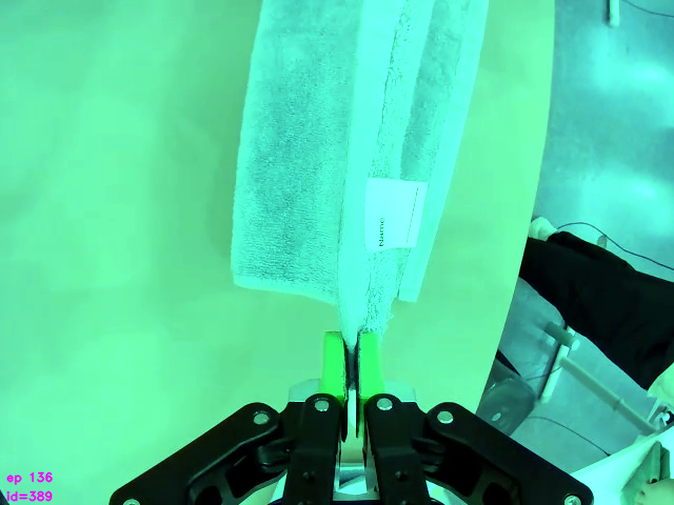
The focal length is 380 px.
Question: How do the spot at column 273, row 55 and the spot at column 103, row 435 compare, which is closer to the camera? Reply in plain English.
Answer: Weighing the spot at column 273, row 55 against the spot at column 103, row 435 for camera distance, the nearer is the spot at column 273, row 55.

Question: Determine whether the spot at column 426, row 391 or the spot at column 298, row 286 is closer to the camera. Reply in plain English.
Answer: Between the spot at column 426, row 391 and the spot at column 298, row 286, the one more in the foreground is the spot at column 298, row 286.

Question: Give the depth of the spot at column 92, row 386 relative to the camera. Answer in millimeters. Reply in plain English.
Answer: The depth of the spot at column 92, row 386 is 276 millimeters.

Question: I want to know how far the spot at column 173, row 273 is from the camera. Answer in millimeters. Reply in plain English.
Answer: The spot at column 173, row 273 is at a depth of 266 millimeters.

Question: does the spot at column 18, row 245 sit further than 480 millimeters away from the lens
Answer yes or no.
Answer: No

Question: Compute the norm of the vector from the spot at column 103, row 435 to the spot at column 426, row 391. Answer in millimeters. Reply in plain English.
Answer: A string stretched from the spot at column 103, row 435 to the spot at column 426, row 391 would measure 320 millimeters.

